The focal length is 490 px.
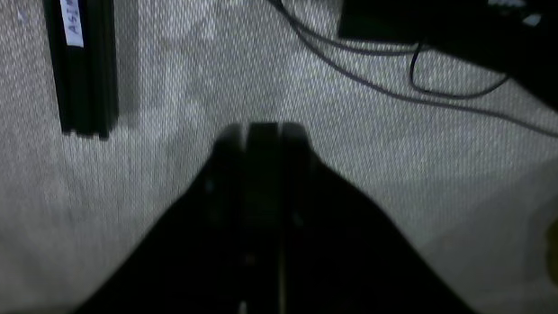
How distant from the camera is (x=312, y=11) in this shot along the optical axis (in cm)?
58.3

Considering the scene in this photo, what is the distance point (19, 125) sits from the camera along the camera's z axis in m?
0.689

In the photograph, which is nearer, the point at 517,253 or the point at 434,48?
the point at 434,48

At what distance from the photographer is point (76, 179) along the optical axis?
2.461 ft

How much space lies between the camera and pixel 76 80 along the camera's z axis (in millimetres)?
640

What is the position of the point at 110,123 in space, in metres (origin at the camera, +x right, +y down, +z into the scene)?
(-0.227, -0.044, 0.684)

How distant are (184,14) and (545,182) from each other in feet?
1.877

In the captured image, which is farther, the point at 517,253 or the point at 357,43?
the point at 517,253

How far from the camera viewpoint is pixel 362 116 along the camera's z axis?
0.667 m

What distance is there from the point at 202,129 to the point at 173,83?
77 mm

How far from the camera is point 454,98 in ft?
2.115

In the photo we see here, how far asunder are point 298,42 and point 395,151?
215mm

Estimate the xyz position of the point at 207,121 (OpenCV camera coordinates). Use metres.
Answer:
(-0.096, -0.046, 0.679)

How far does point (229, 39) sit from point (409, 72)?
0.745ft

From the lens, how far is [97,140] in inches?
27.68

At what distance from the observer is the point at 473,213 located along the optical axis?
0.775m

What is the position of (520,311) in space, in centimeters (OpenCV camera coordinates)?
(48.4, 30.9, 94.4)

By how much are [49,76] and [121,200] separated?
0.219 m

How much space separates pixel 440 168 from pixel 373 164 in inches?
3.93

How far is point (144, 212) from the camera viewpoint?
2.588 feet
